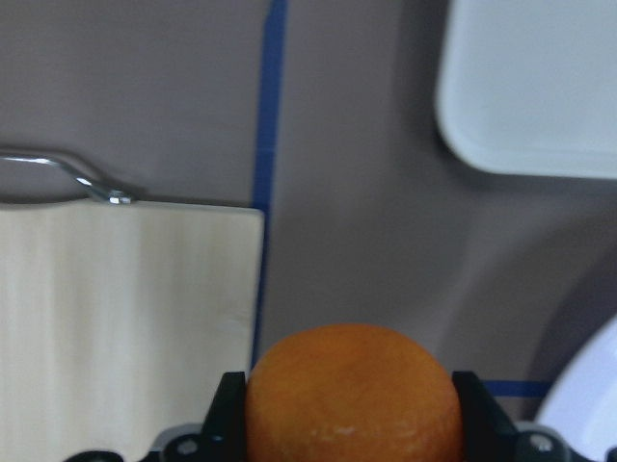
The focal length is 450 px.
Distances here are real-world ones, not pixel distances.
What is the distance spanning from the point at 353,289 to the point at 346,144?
7.2 centimetres

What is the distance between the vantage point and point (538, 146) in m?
0.208

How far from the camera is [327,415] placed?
119mm

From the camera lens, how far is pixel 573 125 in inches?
8.18

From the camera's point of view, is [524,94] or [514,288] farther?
[514,288]

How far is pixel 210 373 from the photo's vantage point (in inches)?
8.68

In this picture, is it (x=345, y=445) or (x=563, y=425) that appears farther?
(x=563, y=425)

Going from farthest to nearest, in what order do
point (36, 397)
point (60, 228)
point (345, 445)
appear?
point (36, 397), point (60, 228), point (345, 445)

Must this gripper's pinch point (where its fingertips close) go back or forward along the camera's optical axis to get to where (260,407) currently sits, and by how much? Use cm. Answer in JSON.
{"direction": "back", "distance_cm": 3.2}

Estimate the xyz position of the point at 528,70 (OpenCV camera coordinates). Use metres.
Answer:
(0.098, -0.073, 0.200)

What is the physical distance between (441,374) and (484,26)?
0.149 m

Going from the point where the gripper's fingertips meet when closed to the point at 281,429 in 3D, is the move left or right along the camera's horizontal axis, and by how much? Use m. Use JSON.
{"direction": "left", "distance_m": 0.020}

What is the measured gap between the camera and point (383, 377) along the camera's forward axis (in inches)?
5.07

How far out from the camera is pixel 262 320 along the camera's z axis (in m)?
0.227

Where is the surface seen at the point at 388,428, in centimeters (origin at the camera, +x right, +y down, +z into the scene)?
(2.0, 5.2, 11.7)

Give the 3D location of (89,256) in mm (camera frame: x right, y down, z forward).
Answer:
(-100, 11, 201)

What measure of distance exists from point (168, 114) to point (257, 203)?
0.057 meters

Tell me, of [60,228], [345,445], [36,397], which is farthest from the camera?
[36,397]

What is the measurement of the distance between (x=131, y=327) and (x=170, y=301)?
2.3cm

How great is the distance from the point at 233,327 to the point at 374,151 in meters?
0.107

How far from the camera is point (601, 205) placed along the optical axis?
0.730 feet

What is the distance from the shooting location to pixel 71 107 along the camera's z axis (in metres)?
0.197

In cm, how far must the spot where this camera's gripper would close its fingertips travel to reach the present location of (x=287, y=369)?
3.5

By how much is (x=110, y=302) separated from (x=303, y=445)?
13.1cm

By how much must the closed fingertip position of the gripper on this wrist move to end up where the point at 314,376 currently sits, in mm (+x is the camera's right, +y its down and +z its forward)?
(-11, -15, -30)

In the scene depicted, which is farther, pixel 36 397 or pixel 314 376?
pixel 36 397

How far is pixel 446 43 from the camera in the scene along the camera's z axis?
195mm
